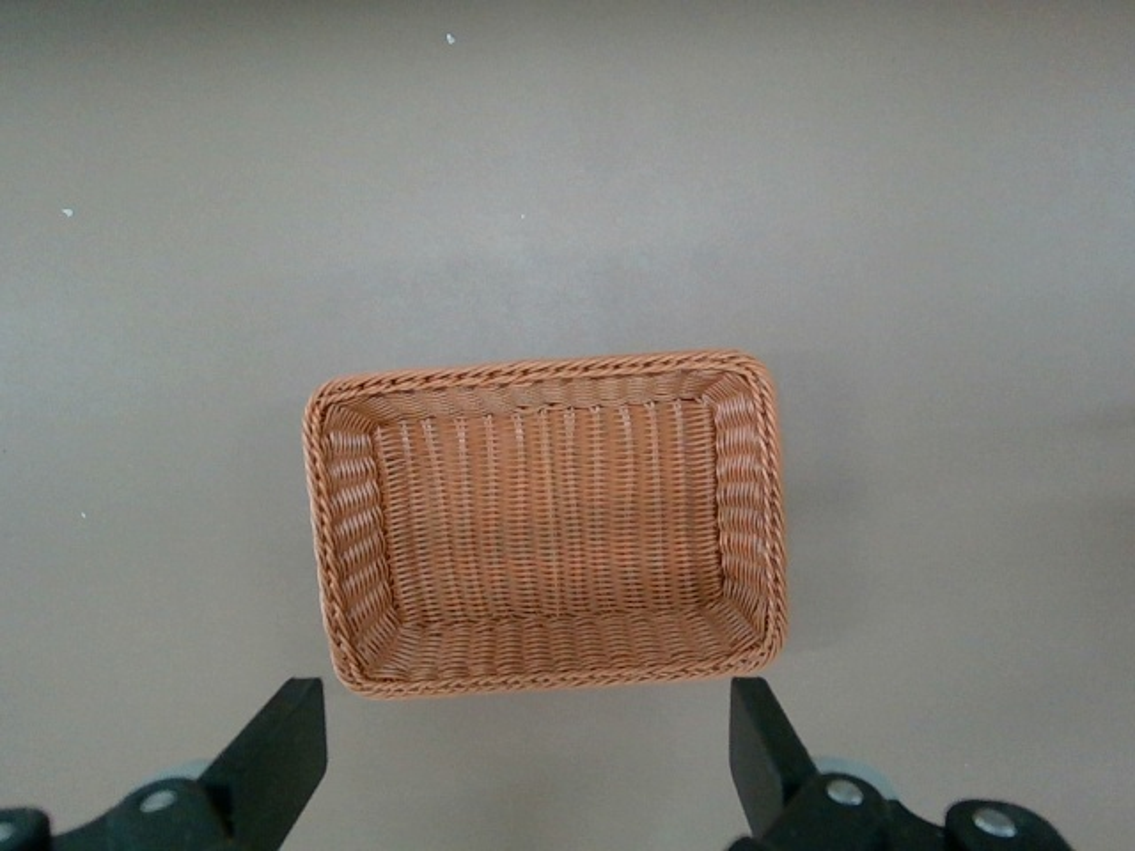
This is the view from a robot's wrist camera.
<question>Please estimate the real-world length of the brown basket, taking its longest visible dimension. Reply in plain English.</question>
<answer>The span of the brown basket along its longest direction is 338 mm.</answer>
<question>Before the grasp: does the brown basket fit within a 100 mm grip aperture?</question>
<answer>no</answer>
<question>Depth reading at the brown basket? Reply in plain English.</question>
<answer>From the viewpoint of this photo, the brown basket is 558 mm away.</answer>
